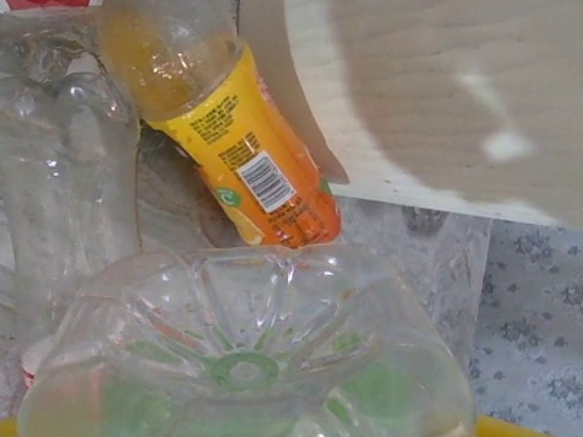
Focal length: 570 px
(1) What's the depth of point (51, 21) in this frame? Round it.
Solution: 0.20 meters
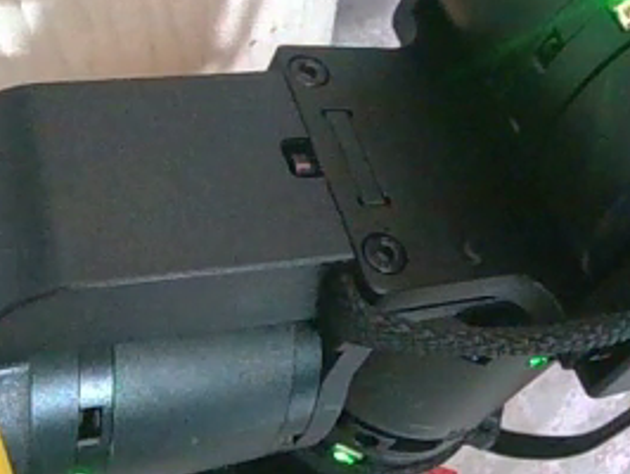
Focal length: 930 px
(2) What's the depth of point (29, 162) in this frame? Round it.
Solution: 0.14 meters
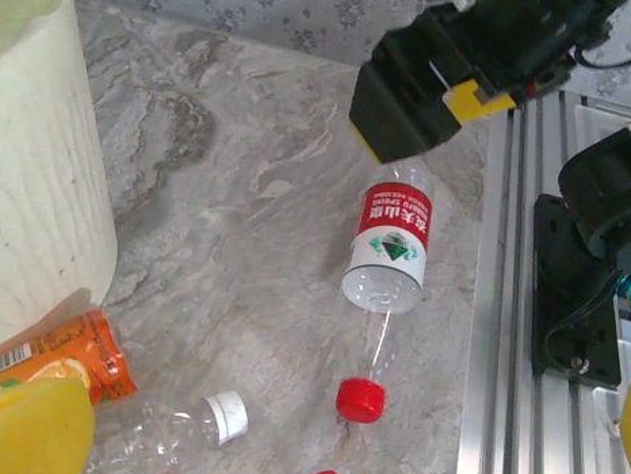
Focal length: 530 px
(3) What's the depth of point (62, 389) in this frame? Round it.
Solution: 0.09 meters
